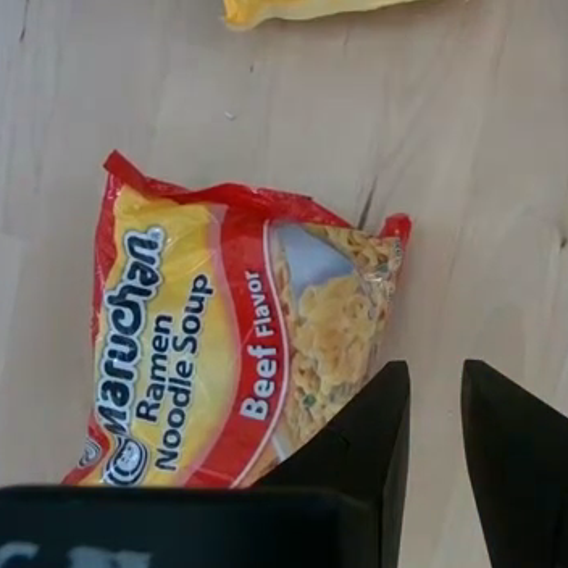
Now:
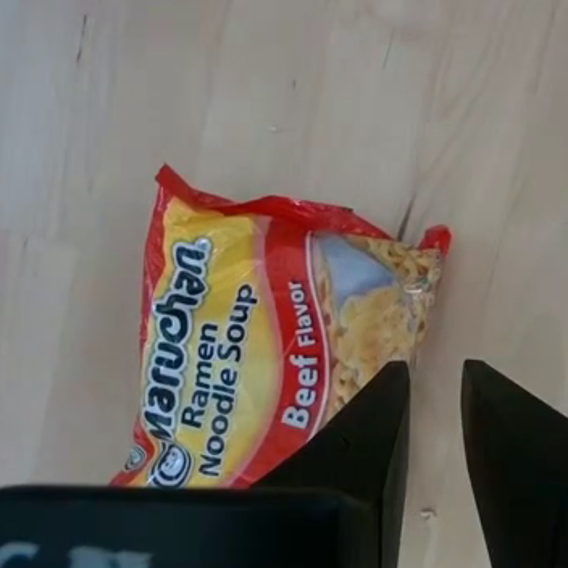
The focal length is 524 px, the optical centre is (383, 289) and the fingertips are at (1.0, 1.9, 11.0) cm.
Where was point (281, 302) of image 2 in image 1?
[238, 292]
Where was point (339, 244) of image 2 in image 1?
[298, 233]
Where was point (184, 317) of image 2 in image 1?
[137, 308]
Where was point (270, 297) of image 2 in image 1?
[226, 287]
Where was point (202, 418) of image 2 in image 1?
[158, 412]
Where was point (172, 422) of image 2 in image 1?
[126, 416]
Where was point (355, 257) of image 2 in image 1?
[314, 246]
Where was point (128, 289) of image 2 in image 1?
[78, 283]
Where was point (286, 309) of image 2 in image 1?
[243, 299]
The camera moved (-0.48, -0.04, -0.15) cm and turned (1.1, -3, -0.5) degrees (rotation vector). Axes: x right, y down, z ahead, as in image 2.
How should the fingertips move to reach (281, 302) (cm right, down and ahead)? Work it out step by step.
Same point in image 1: (238, 292)
Lens distortion: small
With the camera's turn undone = (238, 292) rotated by (-1.1, 3, 0.5) degrees = (267, 301)
Shift in x = 267 - 281 = -14 px
Pixels from centre = 267 - 383 = -116 px
Depth = (focal length × move right - pixels from centre × move ahead) / shift = (524 × (-0.48) - (-116) × (-0.15)) / (-14) = (-251.52 - 17.4) / (-14) = -268.92 / (-14) = 19.2 cm
Right of the camera = (x - centre x) × depth / focal length = (281 - 383) × 19.2 / 524 = -3.7 cm
Down from the camera = (y - centre y) × depth / focal length = (302 - 289) × 19.2 / 524 = 0.5 cm
From the fingertips = (right, down, depth) - fingertips = (-3.7, 0.5, 19.2) - (1.0, 1.9, 11.0) = (-4.7, -1.4, 8.2) cm
Would the fingertips close on that exact spot? no
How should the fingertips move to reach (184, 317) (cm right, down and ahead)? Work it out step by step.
Same point in image 1: (137, 308)
Lens distortion: small
With the camera's turn undone = (137, 308) rotated by (-1.1, 3, 0.5) degrees = (169, 316)
Shift in x = 169 - 184 = -15 px
Pixels from centre = 169 - 383 = -214 px
Depth = (focal length × move right - pixels from centre × move ahead) / shift = (524 × (-0.48) - (-214) × (-0.15)) / (-15) = (-251.52 - 32.1) / (-15) = -283.62 / (-15) = 18.9 cm
Right of the camera = (x - centre x) × depth / focal length = (184 - 383) × 18.9 / 524 = -7.2 cm
Down from the camera = (y - centre y) × depth / focal length = (317 - 289) × 18.9 / 524 = 1.0 cm
From the fingertips = (right, down, depth) - fingertips = (-7.2, 1.0, 18.9) - (1.0, 1.9, 11.0) = (-8.2, -0.9, 7.9) cm
Would the fingertips close on that exact spot? no
